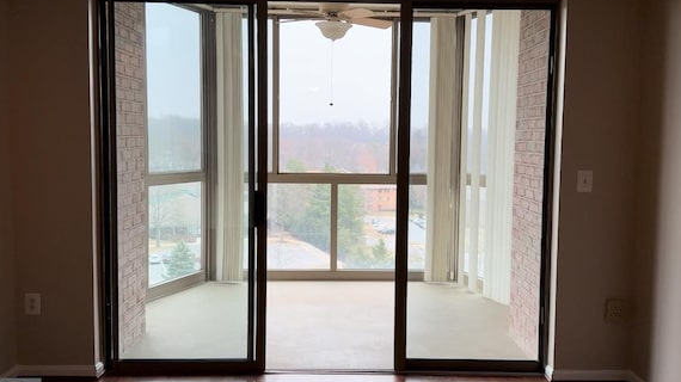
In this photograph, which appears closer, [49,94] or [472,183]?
[49,94]

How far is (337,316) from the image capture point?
4334 mm

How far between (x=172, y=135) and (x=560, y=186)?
2176 mm

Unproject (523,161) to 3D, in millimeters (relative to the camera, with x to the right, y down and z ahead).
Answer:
(1131, -181, 3339)

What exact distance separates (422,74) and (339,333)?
1.93m

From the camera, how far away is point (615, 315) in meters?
3.03

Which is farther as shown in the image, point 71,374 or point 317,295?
point 317,295

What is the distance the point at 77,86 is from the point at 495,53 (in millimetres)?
2431

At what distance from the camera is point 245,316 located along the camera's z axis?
10.5ft

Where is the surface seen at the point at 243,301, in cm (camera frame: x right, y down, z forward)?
(-56, 64, 318)

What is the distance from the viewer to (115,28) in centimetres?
304

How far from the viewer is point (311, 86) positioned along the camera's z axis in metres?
5.43

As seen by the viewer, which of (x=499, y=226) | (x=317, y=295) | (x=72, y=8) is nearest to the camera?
(x=72, y=8)

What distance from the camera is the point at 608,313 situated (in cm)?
303

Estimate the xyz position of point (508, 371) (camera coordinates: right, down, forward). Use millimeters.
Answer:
(983, 1059, 3183)

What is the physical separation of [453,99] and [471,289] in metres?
1.21

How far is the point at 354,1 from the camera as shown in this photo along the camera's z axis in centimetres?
301

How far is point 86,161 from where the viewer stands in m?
2.97

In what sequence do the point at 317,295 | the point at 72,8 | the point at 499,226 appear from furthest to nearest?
the point at 317,295 → the point at 499,226 → the point at 72,8

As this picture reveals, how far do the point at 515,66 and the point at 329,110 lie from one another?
240cm

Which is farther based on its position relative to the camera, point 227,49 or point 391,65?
point 391,65

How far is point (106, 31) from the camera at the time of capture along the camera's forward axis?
9.93ft

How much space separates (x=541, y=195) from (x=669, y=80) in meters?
0.87
